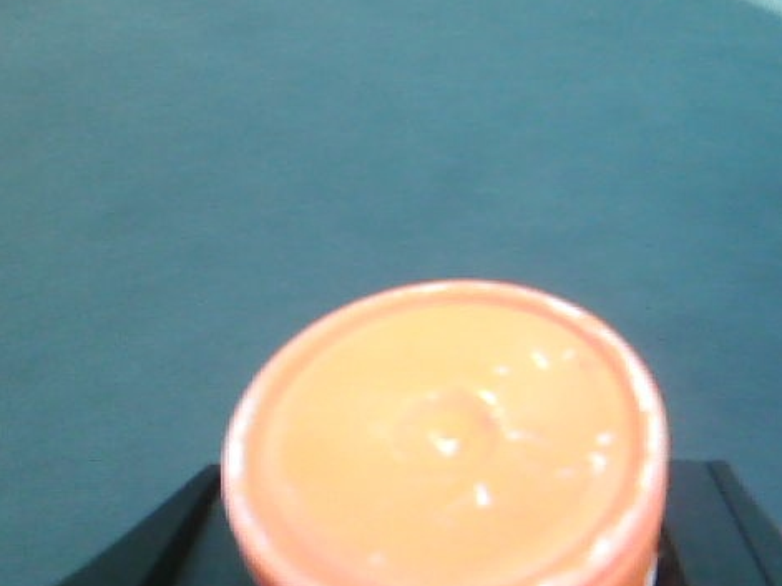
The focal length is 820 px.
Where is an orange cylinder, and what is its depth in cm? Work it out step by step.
Location: (445, 442)
Opposite edges: (223, 498), (664, 498)
Size in pixels = 664 − 223 = 441 px
Physical size ≈ 4.7 cm
Depth = focal length × physical size / size in pixels = 820 × 4.7 / 441 = 8.7 cm
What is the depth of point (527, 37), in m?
0.767
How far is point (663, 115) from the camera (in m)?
0.684
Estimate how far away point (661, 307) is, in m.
0.532
